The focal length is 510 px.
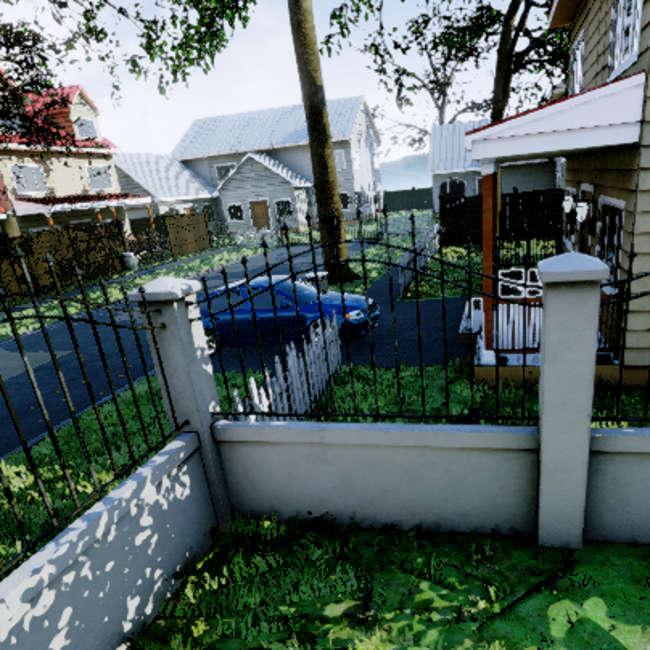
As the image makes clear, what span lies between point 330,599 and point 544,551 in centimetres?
182

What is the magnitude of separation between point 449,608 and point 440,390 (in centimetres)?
435

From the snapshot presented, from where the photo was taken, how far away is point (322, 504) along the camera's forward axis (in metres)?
4.74

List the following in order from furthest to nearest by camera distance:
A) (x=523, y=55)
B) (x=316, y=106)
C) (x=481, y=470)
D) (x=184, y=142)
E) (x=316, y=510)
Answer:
(x=184, y=142), (x=523, y=55), (x=316, y=106), (x=316, y=510), (x=481, y=470)

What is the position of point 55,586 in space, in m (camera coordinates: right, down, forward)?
(-1.70, 1.68, 3.25)

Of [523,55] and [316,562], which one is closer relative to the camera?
[316,562]

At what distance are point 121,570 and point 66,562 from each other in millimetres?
568

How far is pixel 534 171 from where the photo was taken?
98.6 ft

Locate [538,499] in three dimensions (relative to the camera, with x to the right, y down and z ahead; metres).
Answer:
(1.80, 1.48, 4.05)

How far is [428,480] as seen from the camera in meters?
4.32

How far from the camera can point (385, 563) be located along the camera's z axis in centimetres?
411

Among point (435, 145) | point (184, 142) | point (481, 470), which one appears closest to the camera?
point (481, 470)

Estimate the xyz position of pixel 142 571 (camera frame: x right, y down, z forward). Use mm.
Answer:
(-1430, 1967, 3992)

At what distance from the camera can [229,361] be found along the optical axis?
431 inches

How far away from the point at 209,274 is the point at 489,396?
19.9 meters

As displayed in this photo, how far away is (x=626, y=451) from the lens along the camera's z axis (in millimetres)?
3706

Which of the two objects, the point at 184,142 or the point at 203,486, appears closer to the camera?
the point at 203,486

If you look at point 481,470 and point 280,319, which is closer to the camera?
point 481,470

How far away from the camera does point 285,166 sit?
42.8 meters

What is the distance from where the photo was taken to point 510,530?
4.20 meters

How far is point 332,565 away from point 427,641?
1155mm

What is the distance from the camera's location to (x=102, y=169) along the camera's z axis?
33.0m

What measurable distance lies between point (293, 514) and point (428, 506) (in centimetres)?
135
